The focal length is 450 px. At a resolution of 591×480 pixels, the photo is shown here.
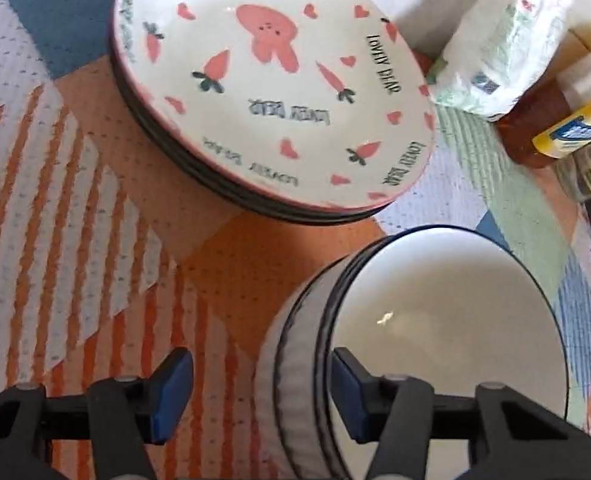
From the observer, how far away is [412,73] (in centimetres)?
28.6

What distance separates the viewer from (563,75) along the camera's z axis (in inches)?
14.16

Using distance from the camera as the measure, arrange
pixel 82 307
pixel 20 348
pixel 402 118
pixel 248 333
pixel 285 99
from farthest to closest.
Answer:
pixel 402 118, pixel 285 99, pixel 248 333, pixel 82 307, pixel 20 348

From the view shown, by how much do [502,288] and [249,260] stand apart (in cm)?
12.7

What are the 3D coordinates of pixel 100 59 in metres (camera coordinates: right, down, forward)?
(-0.109, -0.105, 0.224)

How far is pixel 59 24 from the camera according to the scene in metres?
0.216

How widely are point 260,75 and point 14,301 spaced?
0.179 m

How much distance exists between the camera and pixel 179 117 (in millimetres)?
202

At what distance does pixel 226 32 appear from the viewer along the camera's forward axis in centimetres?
24.5

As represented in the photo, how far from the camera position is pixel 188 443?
0.609ft

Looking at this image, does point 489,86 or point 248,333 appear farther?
point 489,86

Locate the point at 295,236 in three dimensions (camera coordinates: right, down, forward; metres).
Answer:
(0.000, -0.002, 0.252)

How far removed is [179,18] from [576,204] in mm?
511

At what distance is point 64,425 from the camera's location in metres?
0.082

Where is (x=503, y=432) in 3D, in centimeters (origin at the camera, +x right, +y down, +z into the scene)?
(4.1, 3.6, 7.3)

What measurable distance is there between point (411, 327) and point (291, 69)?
0.167 m

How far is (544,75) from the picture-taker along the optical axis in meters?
0.383

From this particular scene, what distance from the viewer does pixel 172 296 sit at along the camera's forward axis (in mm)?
205

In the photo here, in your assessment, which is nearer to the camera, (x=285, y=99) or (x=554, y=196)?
(x=285, y=99)

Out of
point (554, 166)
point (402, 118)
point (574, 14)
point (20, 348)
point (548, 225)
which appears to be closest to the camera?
point (20, 348)

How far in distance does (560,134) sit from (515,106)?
0.198 feet

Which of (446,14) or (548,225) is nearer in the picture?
(446,14)

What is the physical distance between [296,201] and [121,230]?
0.084 metres
